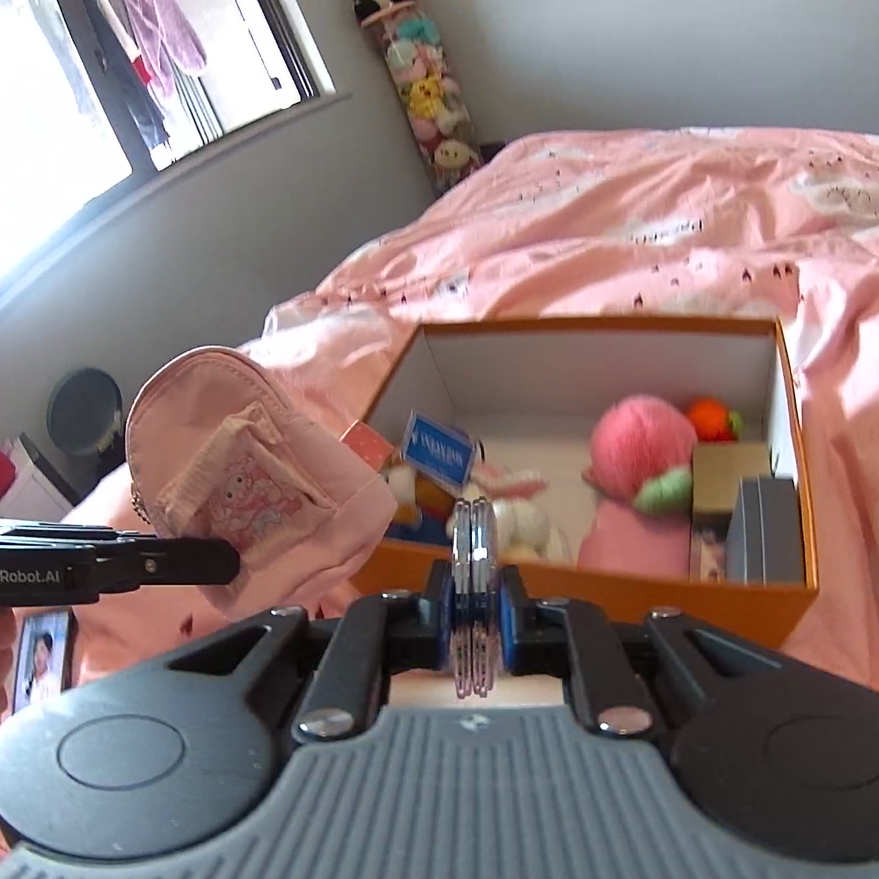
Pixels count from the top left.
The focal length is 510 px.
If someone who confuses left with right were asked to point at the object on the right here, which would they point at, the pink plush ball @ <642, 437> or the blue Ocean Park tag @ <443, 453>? the blue Ocean Park tag
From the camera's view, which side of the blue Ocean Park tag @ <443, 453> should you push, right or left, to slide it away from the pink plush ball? right
